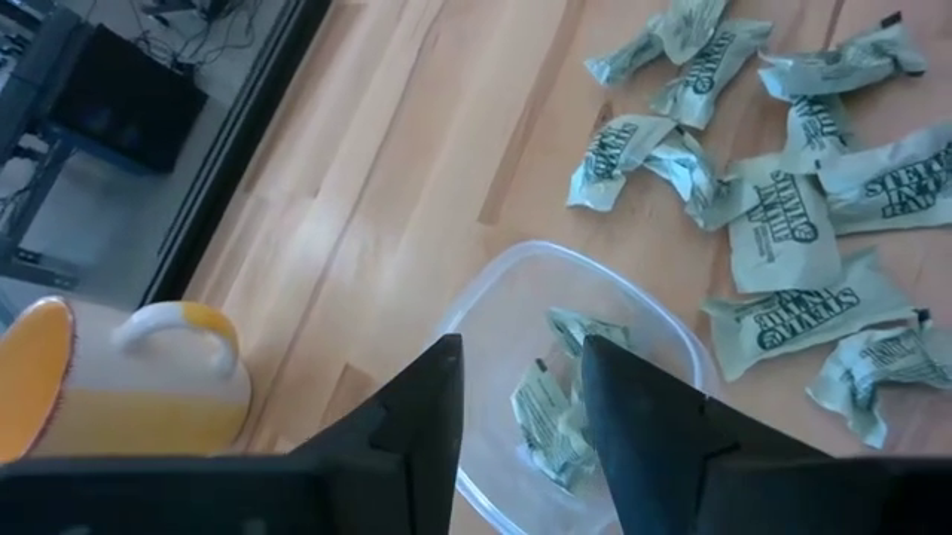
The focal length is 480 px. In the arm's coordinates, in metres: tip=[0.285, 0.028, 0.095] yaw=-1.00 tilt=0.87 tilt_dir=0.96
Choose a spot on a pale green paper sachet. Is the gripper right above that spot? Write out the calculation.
Pale green paper sachet: pixel (784, 253)
Spot straight below the gripper: (609, 416)
Error right in the image ≈ 0.070 m
Error up in the image ≈ 0.048 m
Image right, in the arm's axes = (cos(yaw), sin(yaw)) = (cos(-1.00), sin(-1.00)) = (0.540, -0.841)
Image up, in the arm's axes = (-sin(yaw), cos(yaw)) = (0.841, 0.540)
Move = error right × image right + error up × image up = 0.070 × (0.540, -0.841) + 0.048 × (0.841, 0.540) = (0.078, -0.033) m
Goal = tip + move = (0.285, 0.028) + (0.078, -0.033) = (0.363, -0.005) m
Length of the move = √(0.078² + (-0.033)²) = 0.085 m
Lined up (within 0.02 m)? 0.085 ≥ 0.02, so no
